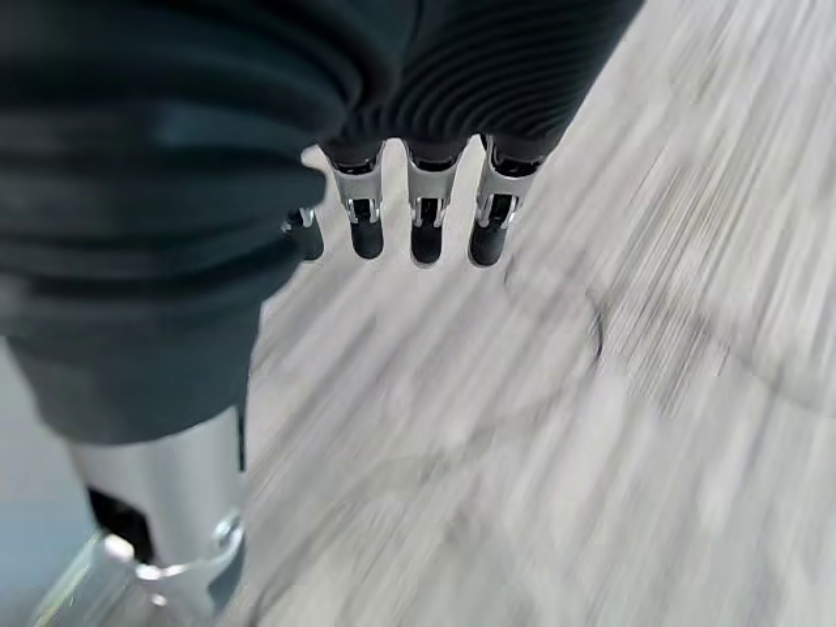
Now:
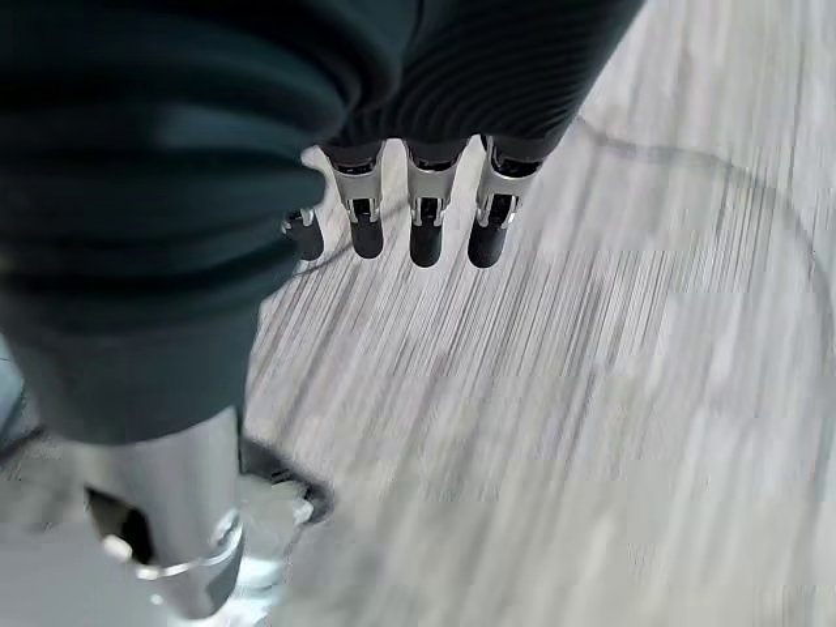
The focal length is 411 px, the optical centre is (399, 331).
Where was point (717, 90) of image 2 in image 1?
out of view
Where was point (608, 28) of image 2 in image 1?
on the gripper
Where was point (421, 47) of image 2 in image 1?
on the gripper
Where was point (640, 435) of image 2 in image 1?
out of view
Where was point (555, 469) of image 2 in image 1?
out of view
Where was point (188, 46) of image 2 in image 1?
on the gripper
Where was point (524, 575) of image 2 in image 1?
out of view
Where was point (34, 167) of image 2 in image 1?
on the gripper
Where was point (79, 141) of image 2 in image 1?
on the gripper
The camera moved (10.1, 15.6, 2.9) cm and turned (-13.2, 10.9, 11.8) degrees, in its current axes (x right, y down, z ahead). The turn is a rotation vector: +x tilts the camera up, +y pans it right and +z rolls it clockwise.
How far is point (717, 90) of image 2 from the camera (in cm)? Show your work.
In image 1: out of view, so can't triangulate
Depth ≈ 70.9 cm
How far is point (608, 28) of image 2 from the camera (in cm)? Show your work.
In image 1: it moves with the camera, so can't triangulate
Depth ≈ 7.1 cm
